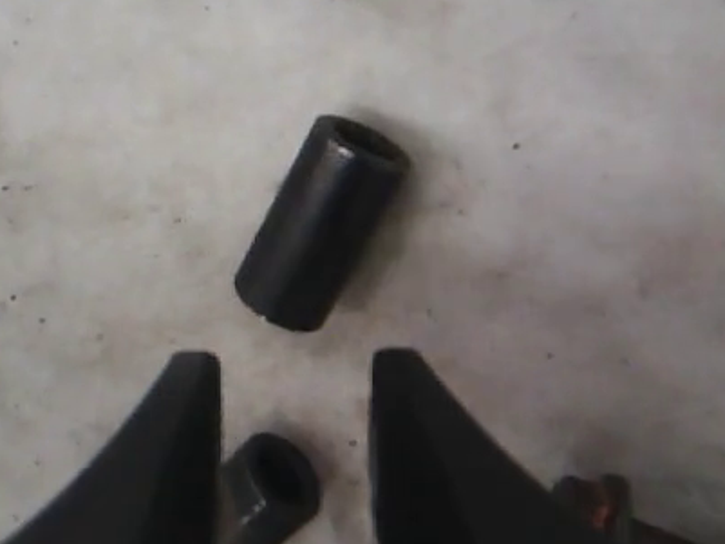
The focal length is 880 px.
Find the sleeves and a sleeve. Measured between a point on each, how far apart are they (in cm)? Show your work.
Sleeves: at (324, 221), depth ≈ 14.2 cm
Sleeve: at (264, 485), depth ≈ 15.6 cm
Difference in the image plane ≈ 4.8 cm
Depth difference = 15.6 - 14.2 = 1.4 cm
Total distance = sqrt(difference in the image plane^2 + depth difference^2) = sqrt(4.8^2 + 1.4^2) = 5.0 cm
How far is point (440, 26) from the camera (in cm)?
14.6
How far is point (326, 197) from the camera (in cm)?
14.1
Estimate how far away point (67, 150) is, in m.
0.173
